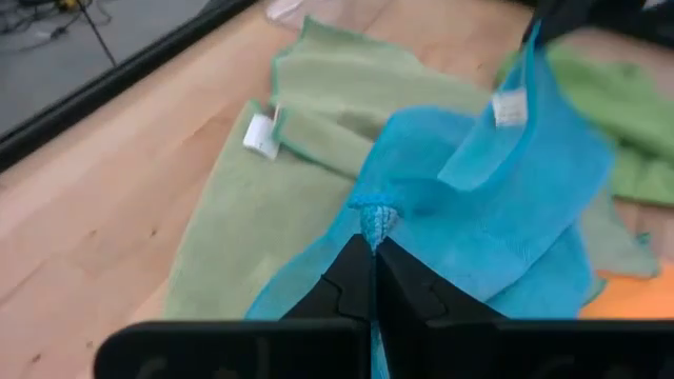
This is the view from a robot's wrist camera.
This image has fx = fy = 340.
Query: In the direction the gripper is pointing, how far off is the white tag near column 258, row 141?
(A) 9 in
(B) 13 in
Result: A
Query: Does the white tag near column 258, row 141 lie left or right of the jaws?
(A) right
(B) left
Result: B
